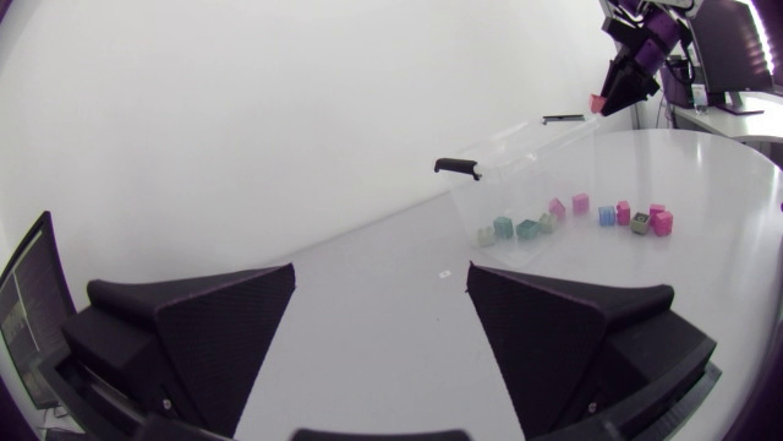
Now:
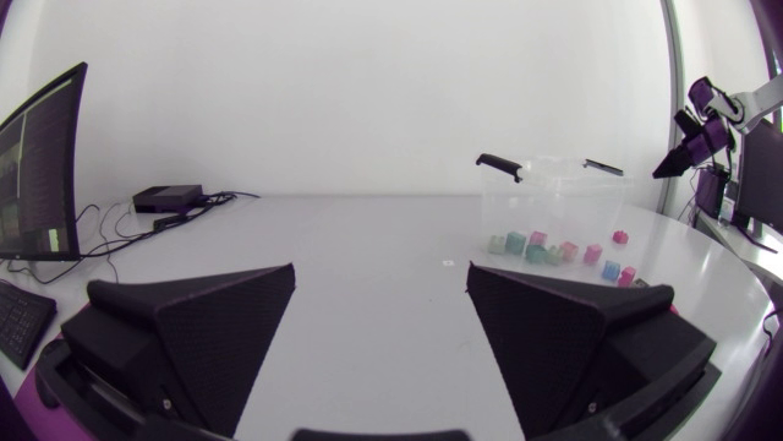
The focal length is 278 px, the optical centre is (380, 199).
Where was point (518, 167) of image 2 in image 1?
[473, 164]
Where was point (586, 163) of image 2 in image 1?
[545, 120]
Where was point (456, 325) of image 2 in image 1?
[469, 333]
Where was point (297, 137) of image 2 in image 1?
[266, 199]
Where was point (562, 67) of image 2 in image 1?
[490, 30]
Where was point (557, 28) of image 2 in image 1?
out of view
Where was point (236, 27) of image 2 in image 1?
[170, 116]
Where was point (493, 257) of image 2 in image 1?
[487, 251]
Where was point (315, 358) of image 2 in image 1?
[349, 410]
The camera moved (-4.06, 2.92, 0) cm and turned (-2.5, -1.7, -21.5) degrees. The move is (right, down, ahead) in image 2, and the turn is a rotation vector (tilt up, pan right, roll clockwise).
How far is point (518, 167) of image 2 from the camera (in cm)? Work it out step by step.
In image 1: (473, 164)
Lens distortion: too large to triangulate
Depth: about 34.1 cm
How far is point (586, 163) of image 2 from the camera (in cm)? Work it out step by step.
In image 1: (545, 120)
Lens distortion: too large to triangulate
Depth: about 46.8 cm
